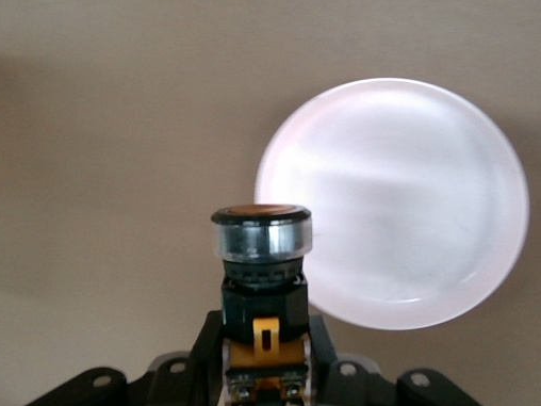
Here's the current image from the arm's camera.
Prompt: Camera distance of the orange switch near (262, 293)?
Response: approx. 142 mm

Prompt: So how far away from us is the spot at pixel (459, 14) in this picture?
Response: approx. 249 mm

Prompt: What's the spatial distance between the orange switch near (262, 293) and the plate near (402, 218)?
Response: approx. 183 mm

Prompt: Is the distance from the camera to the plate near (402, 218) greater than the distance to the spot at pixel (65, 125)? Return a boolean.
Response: false

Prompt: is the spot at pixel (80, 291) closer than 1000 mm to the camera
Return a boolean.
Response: true

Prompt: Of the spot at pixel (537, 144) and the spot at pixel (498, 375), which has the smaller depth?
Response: the spot at pixel (537, 144)

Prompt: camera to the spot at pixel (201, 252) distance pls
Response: approx. 373 mm

